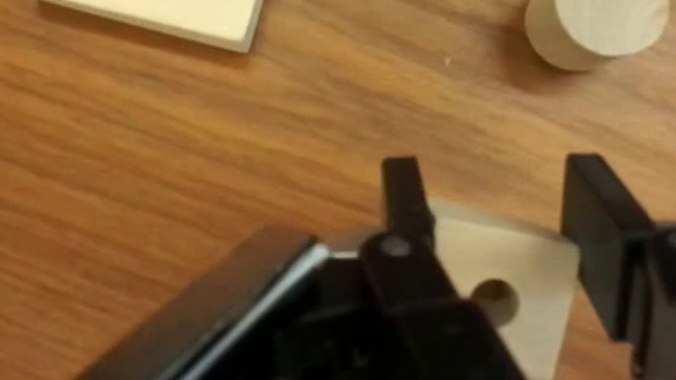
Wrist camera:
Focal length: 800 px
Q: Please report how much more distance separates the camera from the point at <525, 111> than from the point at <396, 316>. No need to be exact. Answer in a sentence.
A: I'd say 11 cm.
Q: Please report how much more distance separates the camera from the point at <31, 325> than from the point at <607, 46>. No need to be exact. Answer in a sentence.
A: I'd say 3 cm.
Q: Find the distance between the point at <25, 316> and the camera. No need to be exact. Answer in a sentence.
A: I'd say 22 cm.
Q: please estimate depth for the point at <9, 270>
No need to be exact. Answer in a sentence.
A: It's 22 cm away.
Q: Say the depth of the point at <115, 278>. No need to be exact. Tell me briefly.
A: Roughly 22 cm.
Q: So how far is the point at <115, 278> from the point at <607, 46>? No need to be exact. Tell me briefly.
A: 14 cm
